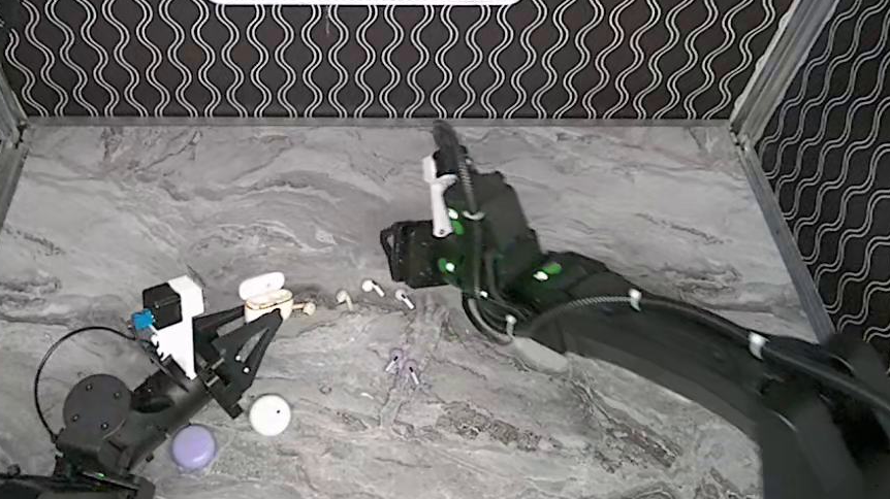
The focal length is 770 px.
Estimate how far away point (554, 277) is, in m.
0.67
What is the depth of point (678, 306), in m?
0.56
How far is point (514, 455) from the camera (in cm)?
89.6
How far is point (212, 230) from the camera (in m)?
1.09
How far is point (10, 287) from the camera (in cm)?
104.1
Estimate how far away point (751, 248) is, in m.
1.09
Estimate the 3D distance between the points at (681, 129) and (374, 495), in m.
0.77
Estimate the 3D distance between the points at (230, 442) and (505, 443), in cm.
32.3
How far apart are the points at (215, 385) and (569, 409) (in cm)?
45.9
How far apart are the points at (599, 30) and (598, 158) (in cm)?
19.4
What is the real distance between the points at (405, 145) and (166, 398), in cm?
61.5
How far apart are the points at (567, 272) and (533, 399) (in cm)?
32.8
